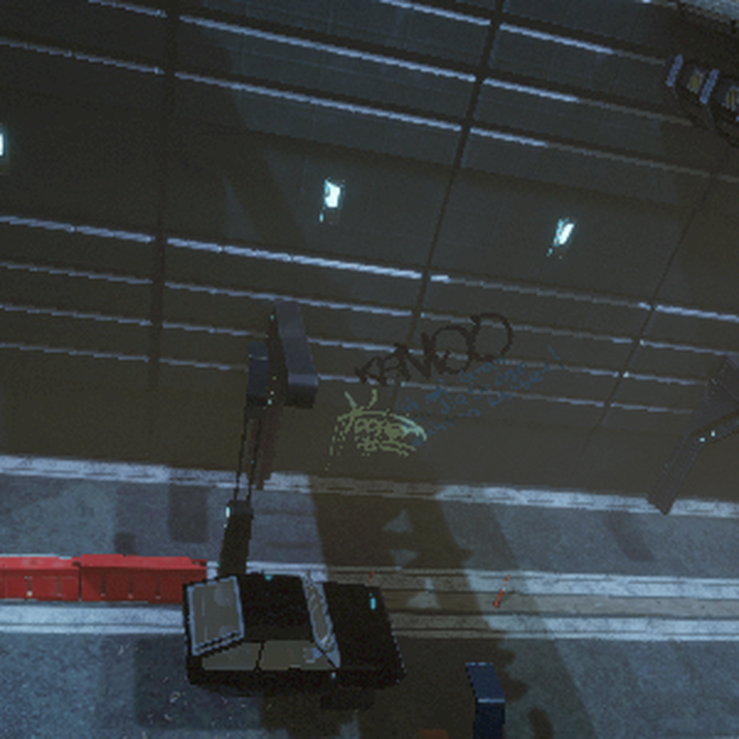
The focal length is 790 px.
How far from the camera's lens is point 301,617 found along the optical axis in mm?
13231

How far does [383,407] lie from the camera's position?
20401 millimetres

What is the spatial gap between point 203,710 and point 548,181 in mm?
13243

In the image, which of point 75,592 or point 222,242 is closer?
point 75,592

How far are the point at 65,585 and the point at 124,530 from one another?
2.51m

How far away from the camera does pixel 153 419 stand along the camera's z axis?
19.6m

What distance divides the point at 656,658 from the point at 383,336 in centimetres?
999

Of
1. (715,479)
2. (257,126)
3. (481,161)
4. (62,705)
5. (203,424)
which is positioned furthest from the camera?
(715,479)

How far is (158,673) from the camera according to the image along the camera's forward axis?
46.9 feet

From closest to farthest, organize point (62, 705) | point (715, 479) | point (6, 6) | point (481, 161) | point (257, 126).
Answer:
1. point (62, 705)
2. point (6, 6)
3. point (257, 126)
4. point (481, 161)
5. point (715, 479)

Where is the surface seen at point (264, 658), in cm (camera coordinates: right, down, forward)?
(-189, 522, 1339)

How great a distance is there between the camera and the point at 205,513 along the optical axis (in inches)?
741

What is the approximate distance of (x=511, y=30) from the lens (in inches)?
660

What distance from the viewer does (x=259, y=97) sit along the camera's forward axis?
16.4 metres

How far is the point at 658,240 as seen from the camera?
19.8 meters

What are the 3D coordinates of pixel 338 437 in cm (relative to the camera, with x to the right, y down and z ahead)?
(-83, 192, 2086)

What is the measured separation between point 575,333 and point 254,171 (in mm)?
8765

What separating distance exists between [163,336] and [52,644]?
7284 millimetres

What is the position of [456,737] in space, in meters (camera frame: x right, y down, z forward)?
(1.72, 7.24, 14.42)

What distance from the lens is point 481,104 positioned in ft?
56.8

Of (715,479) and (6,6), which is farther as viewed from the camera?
(715,479)

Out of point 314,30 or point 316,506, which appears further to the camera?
point 316,506

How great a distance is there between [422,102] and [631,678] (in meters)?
13.0
